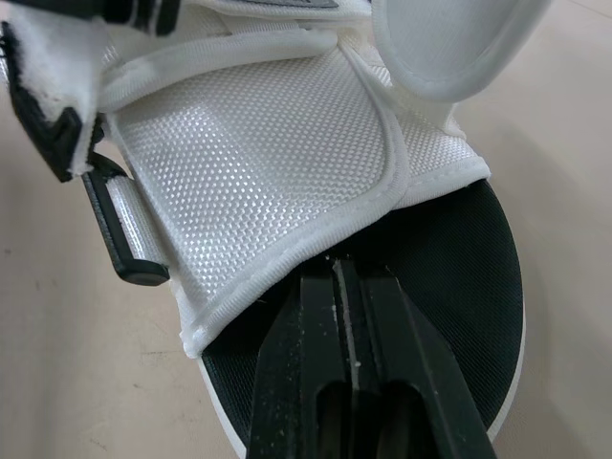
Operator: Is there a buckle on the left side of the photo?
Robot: Yes, there is a black buckle on the left side.
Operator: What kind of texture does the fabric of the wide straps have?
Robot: A woven, mesh-like texture
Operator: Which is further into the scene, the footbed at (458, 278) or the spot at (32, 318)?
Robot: the spot at (32, 318)
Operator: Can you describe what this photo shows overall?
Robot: A close-up view shows a sandal-like item with wide pale straps and a dark insole, resting on a plain beige surface. Dark gripper fingers reach in from the bottom of the picture, over the insole.
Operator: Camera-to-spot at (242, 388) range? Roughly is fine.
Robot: about 84 mm
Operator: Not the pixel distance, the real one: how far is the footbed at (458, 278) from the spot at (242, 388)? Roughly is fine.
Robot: about 61 mm
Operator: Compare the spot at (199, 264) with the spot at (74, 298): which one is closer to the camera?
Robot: the spot at (199, 264)
